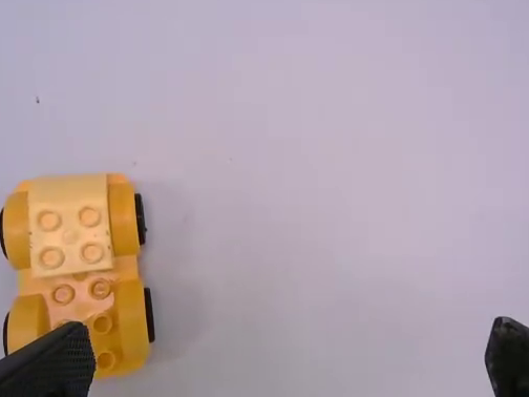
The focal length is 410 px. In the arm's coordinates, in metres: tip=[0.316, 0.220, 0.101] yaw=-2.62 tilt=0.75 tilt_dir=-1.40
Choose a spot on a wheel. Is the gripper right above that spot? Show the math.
Wheel: at (148, 292)
Where the gripper would land: (211, 316)
Offset right in the image ≈ -0.033 m
Offset up in the image ≈ 0.012 m
Image right, in the arm's axes = (cos(yaw), sin(yaw)) = (cos(-2.62), sin(-2.62)) = (-0.867, -0.498)
Image up, in the arm's axes = (-sin(yaw), cos(yaw)) = (0.498, -0.867)
Move = offset right * image right + offset up * image up = -0.033 * (-0.867, -0.498) + 0.012 * (0.498, -0.867) = (0.035, 0.006) m
Goal = tip + move = (0.316, 0.220) + (0.035, 0.006) = (0.351, 0.226) m
Distance to move = sqrt(0.035^2 + 0.006^2) = 0.036 m
Lined up (within 0.02 m)? 0.036 >= 0.02, so no
